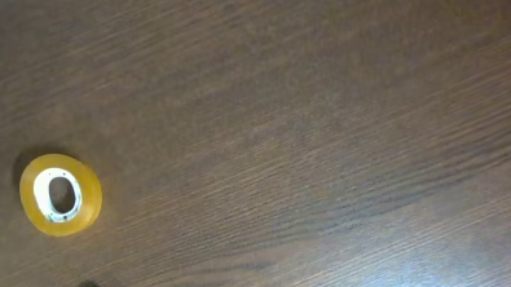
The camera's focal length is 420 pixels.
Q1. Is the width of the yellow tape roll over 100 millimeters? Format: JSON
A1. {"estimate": false}

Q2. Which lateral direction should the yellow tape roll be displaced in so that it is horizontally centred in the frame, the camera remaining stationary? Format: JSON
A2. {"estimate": "right"}

